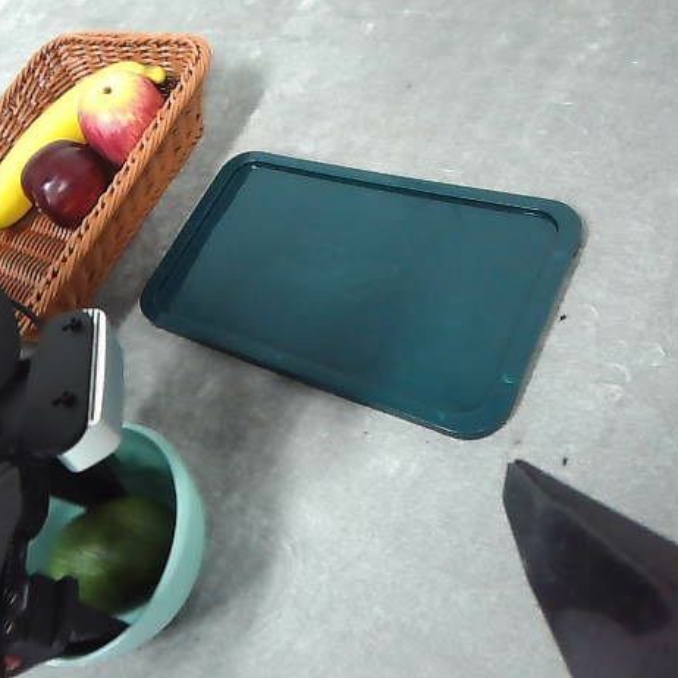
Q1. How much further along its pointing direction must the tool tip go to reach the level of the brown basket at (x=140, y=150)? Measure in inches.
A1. 15.3 in

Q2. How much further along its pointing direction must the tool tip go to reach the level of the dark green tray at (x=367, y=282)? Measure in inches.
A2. 12.0 in

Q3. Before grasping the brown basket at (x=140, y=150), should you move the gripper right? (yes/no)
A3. No

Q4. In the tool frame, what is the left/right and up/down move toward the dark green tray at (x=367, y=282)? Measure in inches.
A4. Right by 2.7 in, down by 2.3 in

